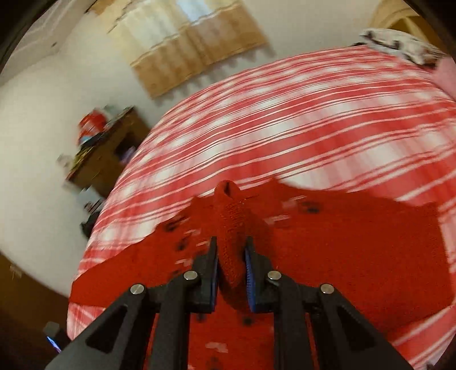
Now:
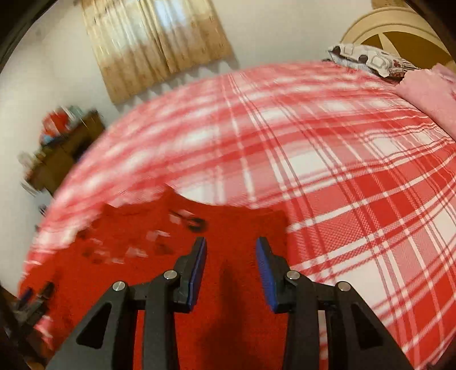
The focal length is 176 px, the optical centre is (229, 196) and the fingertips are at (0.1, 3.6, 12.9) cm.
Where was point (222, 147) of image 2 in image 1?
[305, 137]
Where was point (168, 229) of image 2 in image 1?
[284, 214]
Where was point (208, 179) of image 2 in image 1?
[304, 167]
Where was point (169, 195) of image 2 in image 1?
[275, 184]
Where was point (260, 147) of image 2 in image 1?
[340, 139]
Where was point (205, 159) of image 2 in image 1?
[293, 149]
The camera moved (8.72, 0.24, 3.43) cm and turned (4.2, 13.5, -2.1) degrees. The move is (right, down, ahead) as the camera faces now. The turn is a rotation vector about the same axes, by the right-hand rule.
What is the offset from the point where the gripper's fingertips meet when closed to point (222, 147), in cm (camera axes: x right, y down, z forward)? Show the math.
In image 1: (305, 137)
Lens distortion: too large to triangulate
Estimated depth: about 29.4 cm
Right of the camera: about -1.2 cm
Down from the camera: about -8.4 cm
Offset = (right, down, depth) - fingertips = (-1.2, -8.4, 29.4) - (0.1, 3.6, 12.9) = (-1.3, -12.0, 16.5) cm
Between the fingers? no
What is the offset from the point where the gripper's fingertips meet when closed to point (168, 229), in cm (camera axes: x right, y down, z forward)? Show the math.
In image 1: (284, 214)
Lens distortion: small
Without the rotation = (284, 214) rotated by (-4.2, -13.5, 2.1) degrees = (240, 227)
Parallax in x = 240 - 168 = 72 px
Pixels from centre = 240 - 229 = 11 px
Depth = (focal length * move right - pixels from centre * move ahead) / parallax = (176 * 8.72 - 11 * 3.43) / 72 = (1534.72 - 37.73) / 72 = 1496.99 / 72 = 20.8 cm
Right of the camera: about -7.6 cm
Down from the camera: about 4.1 cm
Offset = (right, down, depth) - fingertips = (-7.6, 4.1, 20.8) - (0.1, 3.6, 12.9) = (-7.7, 0.5, 7.9) cm
Between the fingers? no
